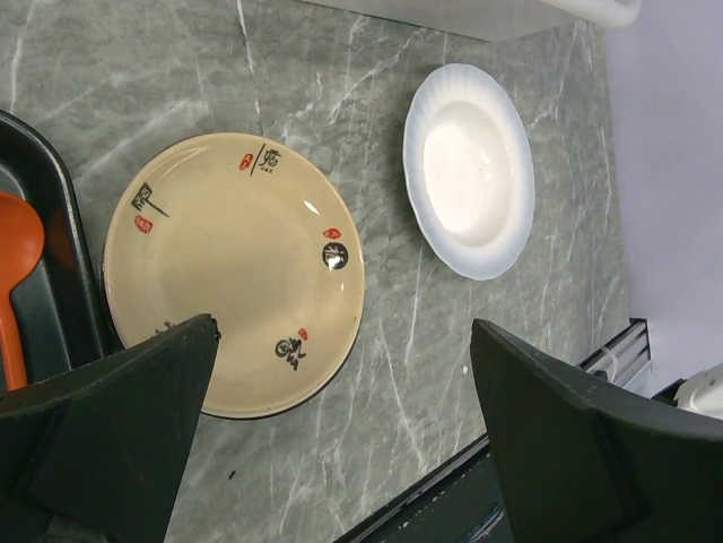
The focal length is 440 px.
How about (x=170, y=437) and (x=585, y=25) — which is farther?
(x=585, y=25)

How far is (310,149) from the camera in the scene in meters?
0.312

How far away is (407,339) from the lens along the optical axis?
1.221 ft

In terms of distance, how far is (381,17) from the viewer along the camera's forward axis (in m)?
0.352

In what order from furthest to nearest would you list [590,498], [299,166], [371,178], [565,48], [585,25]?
[585,25] → [565,48] → [371,178] → [299,166] → [590,498]

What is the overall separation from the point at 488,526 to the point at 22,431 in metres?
0.471

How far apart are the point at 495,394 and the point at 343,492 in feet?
0.817

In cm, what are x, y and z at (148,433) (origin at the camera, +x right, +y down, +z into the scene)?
(-4.9, 3.7, 10.2)

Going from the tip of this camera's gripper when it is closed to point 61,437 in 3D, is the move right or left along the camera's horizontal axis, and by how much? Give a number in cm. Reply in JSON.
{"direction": "left", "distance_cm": 4.3}

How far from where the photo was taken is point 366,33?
34.7cm

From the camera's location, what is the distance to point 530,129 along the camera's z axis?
0.505 metres

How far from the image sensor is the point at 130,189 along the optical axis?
0.203m

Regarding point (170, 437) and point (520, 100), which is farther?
point (520, 100)

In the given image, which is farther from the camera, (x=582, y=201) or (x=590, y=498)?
(x=582, y=201)

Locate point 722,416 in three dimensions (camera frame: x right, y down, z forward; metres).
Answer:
(0.355, 0.139, 0.428)

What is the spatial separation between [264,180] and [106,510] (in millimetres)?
205

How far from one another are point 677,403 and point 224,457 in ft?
1.453

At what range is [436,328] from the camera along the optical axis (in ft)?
1.299

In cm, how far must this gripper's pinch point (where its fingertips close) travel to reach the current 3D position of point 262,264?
12.7

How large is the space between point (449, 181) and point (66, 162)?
289 millimetres

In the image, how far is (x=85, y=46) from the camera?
0.735 ft

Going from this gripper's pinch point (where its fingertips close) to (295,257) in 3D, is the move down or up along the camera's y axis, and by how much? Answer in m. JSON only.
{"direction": "up", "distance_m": 0.028}

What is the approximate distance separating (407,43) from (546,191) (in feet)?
0.840

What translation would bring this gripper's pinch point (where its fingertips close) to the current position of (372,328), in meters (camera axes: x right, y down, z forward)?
(0.016, 0.025, 0.198)

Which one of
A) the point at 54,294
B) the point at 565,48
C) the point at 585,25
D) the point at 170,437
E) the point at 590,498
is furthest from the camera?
the point at 585,25

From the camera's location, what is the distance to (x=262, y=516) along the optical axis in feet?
0.936

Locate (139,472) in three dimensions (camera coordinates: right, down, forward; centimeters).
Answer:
(-4.9, 4.4, 9.8)
